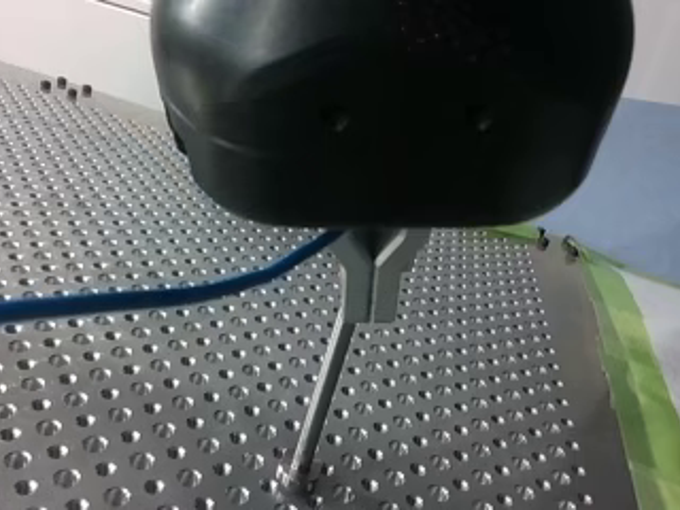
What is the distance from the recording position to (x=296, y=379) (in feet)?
1.070

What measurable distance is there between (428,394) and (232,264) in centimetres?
15.6

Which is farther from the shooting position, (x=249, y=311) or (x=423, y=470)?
(x=249, y=311)

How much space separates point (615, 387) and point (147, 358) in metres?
0.288

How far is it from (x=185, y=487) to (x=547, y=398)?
0.222m

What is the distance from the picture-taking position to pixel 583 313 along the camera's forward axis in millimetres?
507

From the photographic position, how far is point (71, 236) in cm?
39.7

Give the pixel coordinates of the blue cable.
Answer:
[79,304]

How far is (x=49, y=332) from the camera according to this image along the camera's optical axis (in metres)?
0.306

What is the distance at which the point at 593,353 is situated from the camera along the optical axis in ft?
1.463

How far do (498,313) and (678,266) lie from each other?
337 millimetres

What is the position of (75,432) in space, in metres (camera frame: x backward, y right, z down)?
(-0.254, -0.106, 0.071)

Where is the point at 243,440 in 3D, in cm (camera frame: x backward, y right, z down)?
(-28.0, -4.2, 8.2)

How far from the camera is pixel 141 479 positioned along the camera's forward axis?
9.54 inches

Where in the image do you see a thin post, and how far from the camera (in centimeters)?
(321, 411), 24.9 centimeters

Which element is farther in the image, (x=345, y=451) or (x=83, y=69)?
(x=83, y=69)

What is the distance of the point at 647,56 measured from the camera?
3.670 feet

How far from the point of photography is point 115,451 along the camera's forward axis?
0.251m

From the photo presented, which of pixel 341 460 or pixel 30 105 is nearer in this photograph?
pixel 341 460
